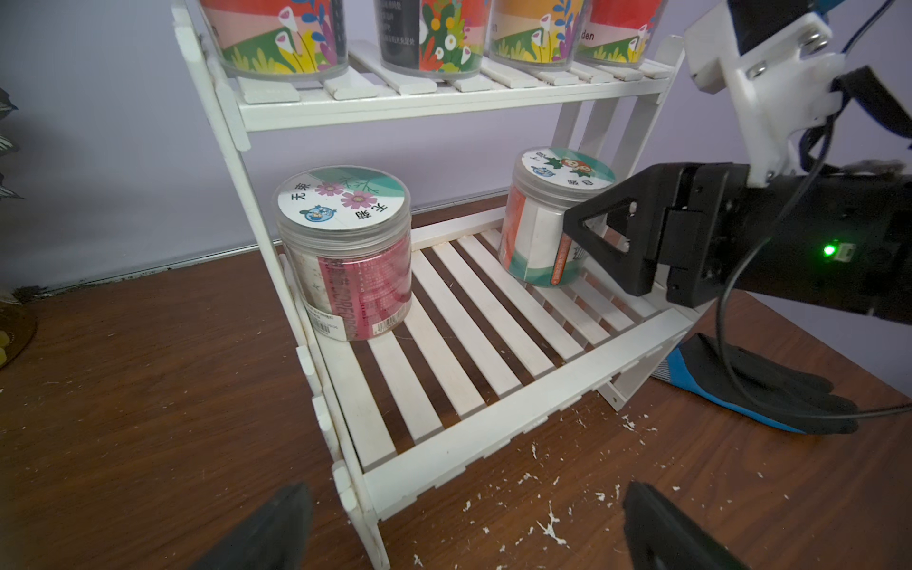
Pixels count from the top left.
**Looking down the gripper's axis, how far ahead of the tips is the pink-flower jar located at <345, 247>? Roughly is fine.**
The pink-flower jar located at <345, 247>: 4 inches.

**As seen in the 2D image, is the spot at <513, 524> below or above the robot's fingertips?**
In the 2D image, the spot at <513, 524> is below the robot's fingertips.

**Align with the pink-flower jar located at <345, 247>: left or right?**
Left, as far as I can tell.

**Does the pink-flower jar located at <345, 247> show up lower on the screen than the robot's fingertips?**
No.

